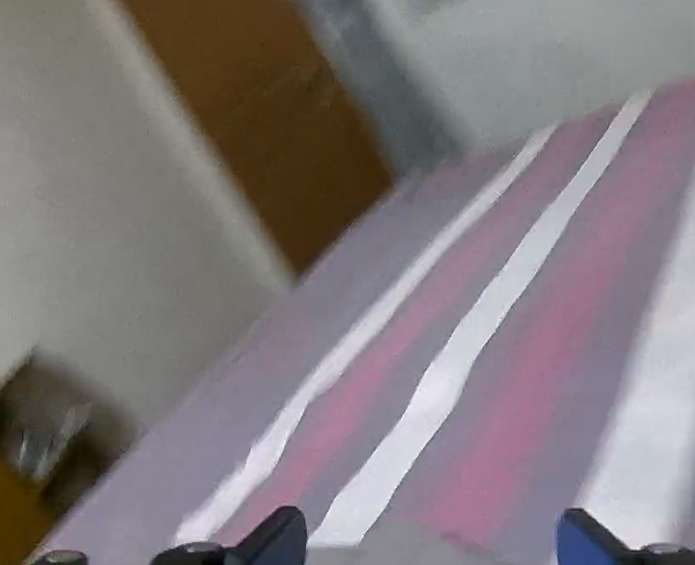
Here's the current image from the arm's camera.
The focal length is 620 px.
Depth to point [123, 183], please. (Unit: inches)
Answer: 91.2 in.
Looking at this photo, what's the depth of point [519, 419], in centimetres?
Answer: 37.0 cm.
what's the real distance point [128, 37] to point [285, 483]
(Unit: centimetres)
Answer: 247.0 cm.
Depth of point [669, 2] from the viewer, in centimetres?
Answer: 146.8 cm.
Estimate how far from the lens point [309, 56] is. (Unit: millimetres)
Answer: 2152 mm.
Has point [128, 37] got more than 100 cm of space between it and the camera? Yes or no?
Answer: Yes.
